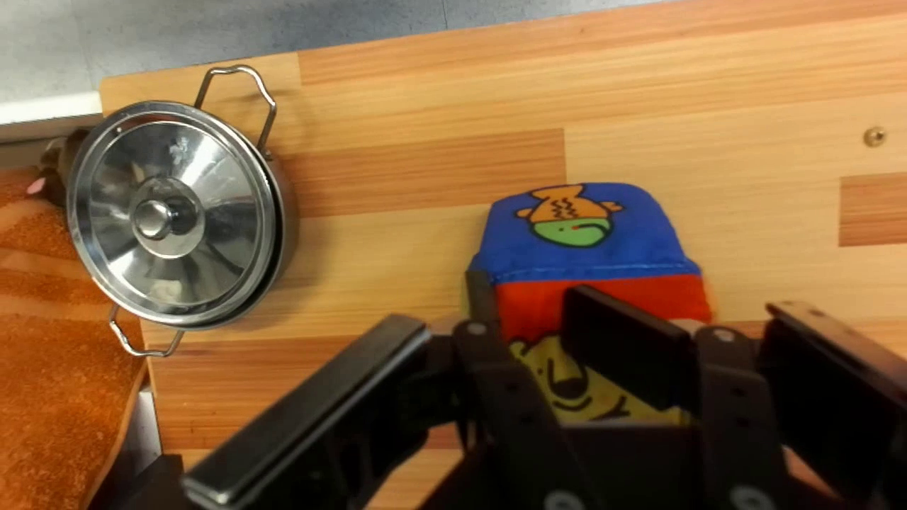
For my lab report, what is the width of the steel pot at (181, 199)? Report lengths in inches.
About 4.1 in.

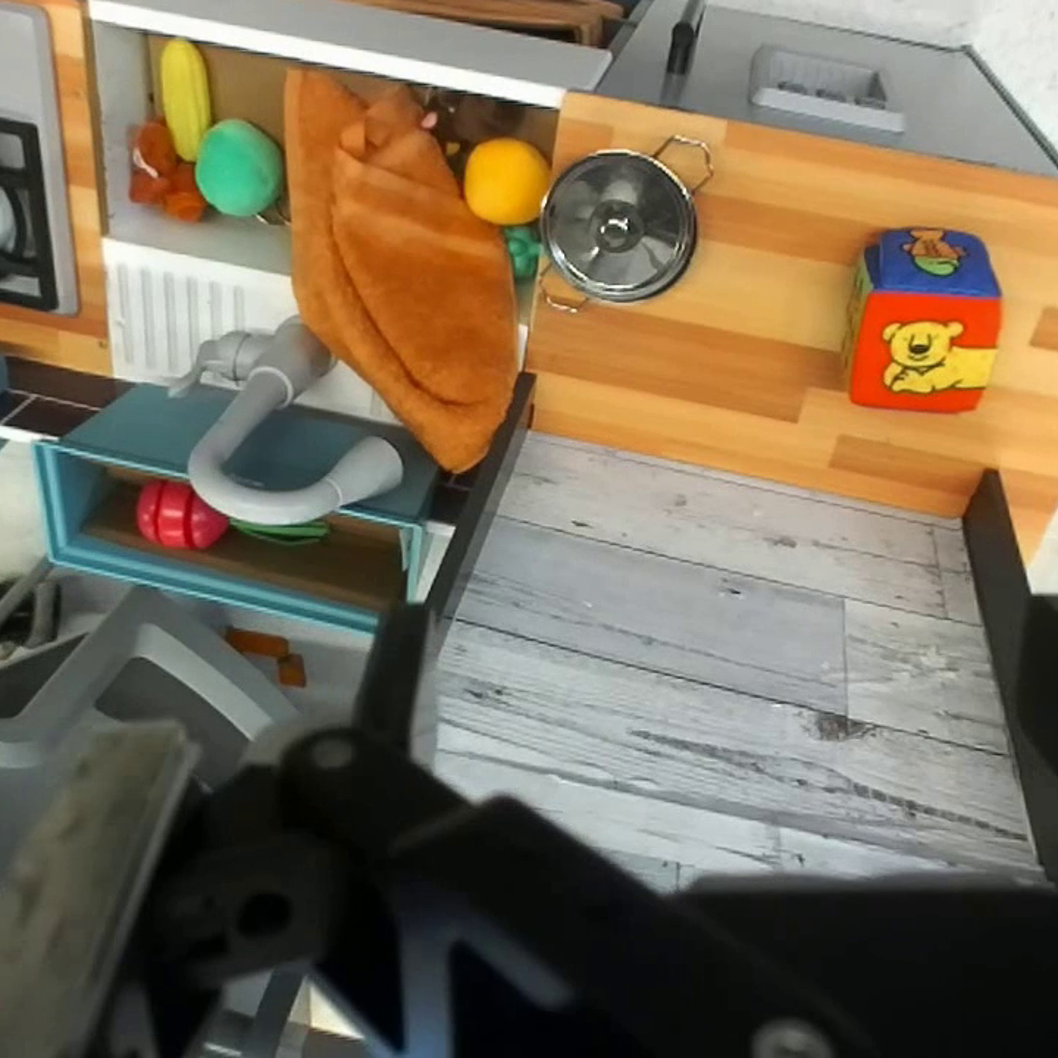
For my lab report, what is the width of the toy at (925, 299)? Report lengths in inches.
About 3.6 in.

